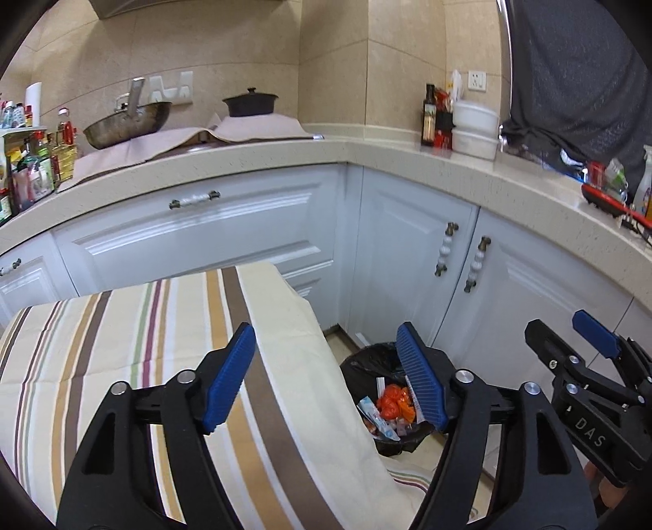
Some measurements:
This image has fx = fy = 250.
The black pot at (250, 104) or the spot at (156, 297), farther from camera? black pot at (250, 104)
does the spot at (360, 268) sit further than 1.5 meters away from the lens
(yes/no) No
